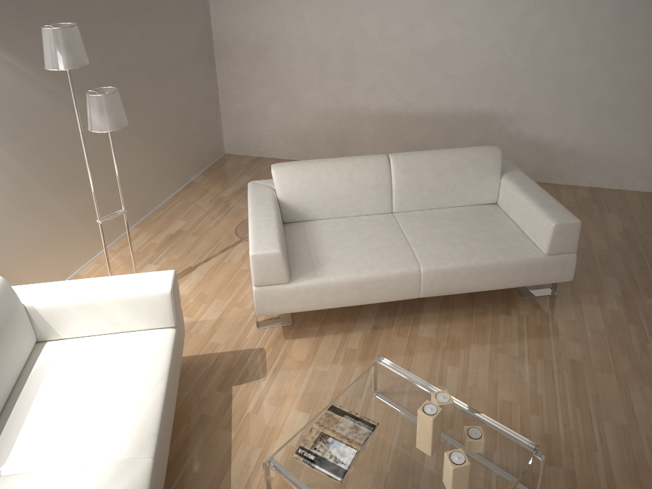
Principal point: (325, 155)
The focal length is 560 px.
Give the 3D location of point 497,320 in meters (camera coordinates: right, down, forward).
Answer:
(0.96, 0.92, 3.11)

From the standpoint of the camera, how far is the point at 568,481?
2.20m

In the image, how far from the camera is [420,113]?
4.85 meters

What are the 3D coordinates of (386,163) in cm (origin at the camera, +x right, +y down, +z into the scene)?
(37, 5, 344)

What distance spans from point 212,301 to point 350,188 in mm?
1072

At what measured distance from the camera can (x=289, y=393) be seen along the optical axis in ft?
8.75

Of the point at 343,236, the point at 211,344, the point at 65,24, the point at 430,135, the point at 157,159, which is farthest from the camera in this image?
the point at 430,135

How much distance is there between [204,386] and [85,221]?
1.57m

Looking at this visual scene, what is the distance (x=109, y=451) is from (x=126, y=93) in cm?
264

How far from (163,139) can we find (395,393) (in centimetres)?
295

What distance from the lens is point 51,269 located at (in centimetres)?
346

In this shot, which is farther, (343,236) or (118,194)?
(118,194)

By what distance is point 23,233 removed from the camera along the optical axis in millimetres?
3230

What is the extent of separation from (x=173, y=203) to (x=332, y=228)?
182 cm

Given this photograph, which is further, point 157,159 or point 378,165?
point 157,159

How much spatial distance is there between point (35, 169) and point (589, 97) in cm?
399

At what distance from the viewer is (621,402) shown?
2.56 meters

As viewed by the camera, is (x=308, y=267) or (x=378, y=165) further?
(x=378, y=165)

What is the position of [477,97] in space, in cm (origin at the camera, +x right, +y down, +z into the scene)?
(127, -49, 465)

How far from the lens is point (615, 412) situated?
2508 millimetres

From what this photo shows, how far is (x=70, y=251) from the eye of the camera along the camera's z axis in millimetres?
3607

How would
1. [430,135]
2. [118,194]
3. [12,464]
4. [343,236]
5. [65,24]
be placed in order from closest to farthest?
[12,464], [65,24], [343,236], [118,194], [430,135]

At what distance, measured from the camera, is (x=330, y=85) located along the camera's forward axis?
16.4 ft
